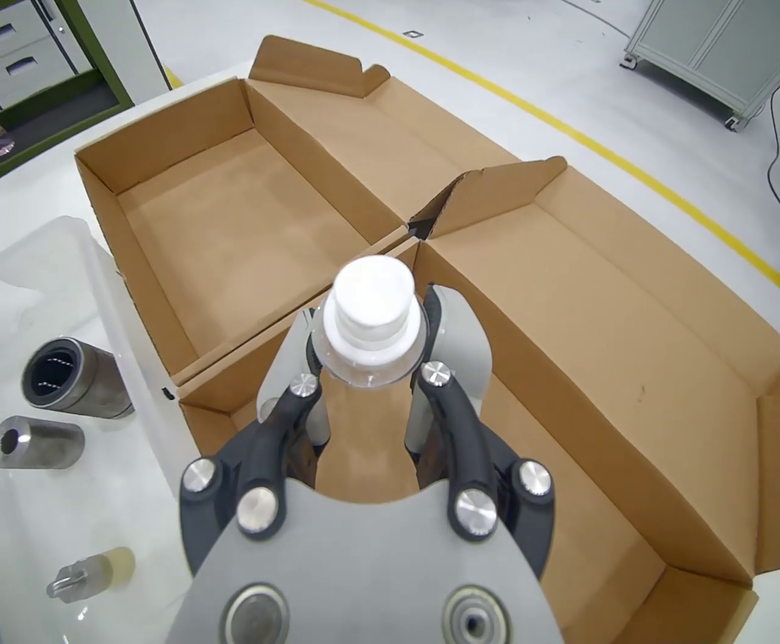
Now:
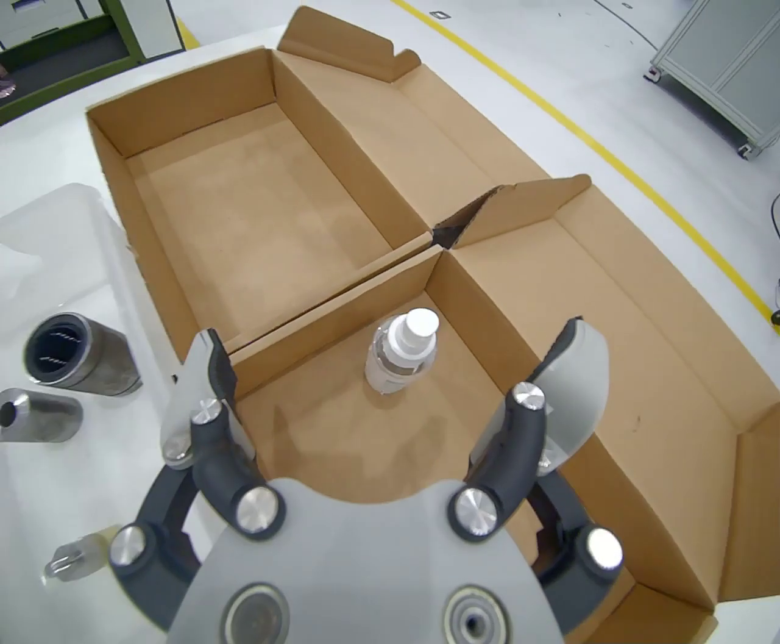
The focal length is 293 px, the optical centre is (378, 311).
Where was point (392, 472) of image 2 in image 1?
[393, 471]
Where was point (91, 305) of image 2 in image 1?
[87, 334]
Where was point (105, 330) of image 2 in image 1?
[97, 352]
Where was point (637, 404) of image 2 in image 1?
[639, 374]
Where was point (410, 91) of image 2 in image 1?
[382, 103]
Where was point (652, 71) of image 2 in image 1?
[627, 58]
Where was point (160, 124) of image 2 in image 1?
[146, 159]
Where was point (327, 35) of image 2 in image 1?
[296, 59]
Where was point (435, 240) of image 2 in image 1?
[411, 233]
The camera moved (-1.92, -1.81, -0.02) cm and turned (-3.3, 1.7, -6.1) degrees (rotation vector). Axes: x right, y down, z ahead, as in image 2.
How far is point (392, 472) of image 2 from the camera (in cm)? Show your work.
Match in image 1: (393, 471)
Lens distortion: small
Without the rotation = (393, 471) rotated by (3.3, -1.7, 6.1) degrees = (368, 450)
Disparity in x = 368 - 392 = -24 px
Pixels from centre = 368 - 378 = -10 px
Depth = (focal length × move right - pixels from centre × move ahead) / disparity = (293 × (-1.92) - (-10) × (-0.02)) / (-24) = (-562.56 - 0.2) / (-24) = -562.76 / (-24) = 23.4 cm
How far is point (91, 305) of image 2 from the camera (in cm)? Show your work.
Match in image 1: (87, 334)
Lens distortion: too large to triangulate
Depth ≈ 27.1 cm
